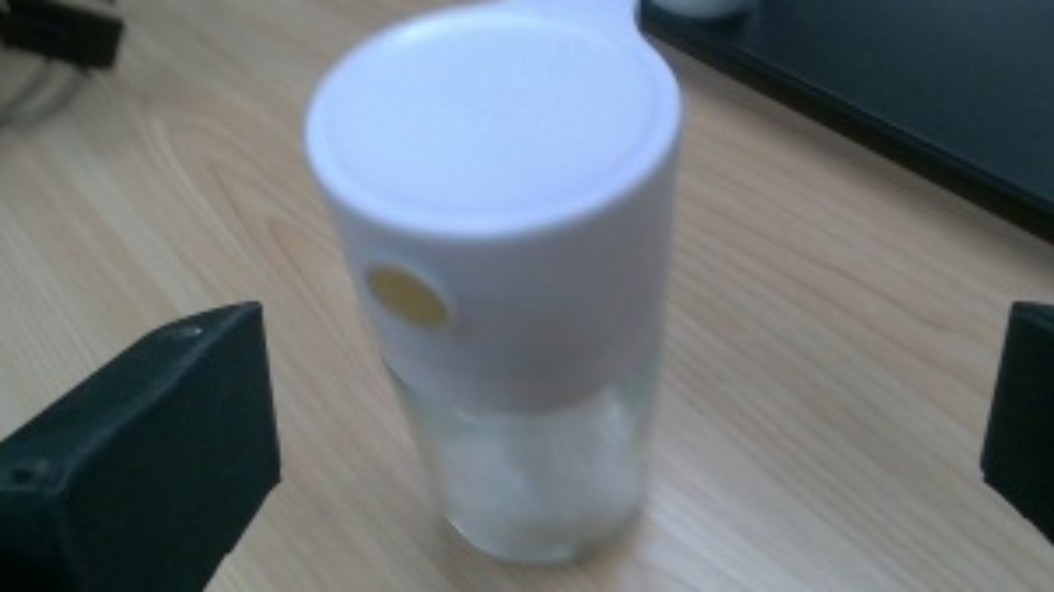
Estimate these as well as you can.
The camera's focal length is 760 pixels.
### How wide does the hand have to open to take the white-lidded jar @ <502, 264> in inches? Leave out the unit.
2.1

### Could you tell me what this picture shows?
A clear container with a tall white lid stands on a light wood-grain surface between two dark gripper fingers, with a black object at the upper right.

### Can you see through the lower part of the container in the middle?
Yes, the lower part of the container is see-through.

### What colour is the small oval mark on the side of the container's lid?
The oval mark is a mustard yellow.

